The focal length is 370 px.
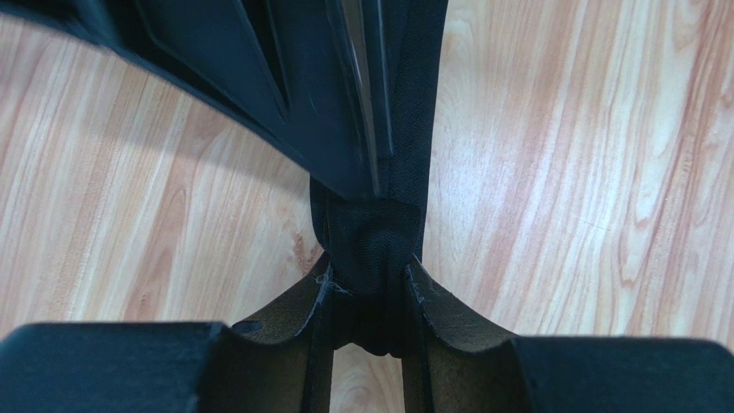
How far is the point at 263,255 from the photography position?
159 mm

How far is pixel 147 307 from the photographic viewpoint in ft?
0.529

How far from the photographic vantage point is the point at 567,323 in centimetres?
14.8

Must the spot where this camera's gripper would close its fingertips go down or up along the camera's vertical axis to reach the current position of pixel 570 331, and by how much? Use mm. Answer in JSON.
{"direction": "down", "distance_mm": 29}

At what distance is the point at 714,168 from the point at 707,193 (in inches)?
0.41

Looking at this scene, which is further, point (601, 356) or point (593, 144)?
point (593, 144)

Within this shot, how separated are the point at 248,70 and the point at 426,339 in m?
0.080

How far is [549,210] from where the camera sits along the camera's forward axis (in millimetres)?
152

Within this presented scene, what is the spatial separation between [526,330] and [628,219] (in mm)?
61

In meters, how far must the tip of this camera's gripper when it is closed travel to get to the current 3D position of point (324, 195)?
0.032

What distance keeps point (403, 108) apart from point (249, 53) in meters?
0.069

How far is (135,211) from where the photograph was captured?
0.165 m

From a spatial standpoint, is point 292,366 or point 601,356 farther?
point 292,366

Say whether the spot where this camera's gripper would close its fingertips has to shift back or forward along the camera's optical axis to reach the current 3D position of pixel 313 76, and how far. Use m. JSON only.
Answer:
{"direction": "back", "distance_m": 0.051}

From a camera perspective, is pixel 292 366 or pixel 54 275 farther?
pixel 54 275

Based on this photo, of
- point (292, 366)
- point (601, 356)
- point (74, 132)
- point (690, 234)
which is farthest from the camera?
point (74, 132)

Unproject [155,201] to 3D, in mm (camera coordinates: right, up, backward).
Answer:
(-97, 4, -165)

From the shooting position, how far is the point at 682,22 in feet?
0.505

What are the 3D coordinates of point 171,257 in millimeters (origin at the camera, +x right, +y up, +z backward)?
(-88, -21, -162)

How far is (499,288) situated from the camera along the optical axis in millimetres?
151

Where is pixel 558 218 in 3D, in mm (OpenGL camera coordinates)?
(76, -4, -151)

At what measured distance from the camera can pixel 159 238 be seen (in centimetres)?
16.3

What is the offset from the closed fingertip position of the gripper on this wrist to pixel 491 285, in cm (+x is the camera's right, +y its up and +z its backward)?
(4.9, -1.2, -0.2)

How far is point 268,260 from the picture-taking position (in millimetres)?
159

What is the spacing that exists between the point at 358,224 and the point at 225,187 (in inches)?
2.56

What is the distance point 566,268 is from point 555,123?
6.0 centimetres

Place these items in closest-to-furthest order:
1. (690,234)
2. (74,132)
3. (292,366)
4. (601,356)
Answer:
(601,356) → (292,366) → (690,234) → (74,132)
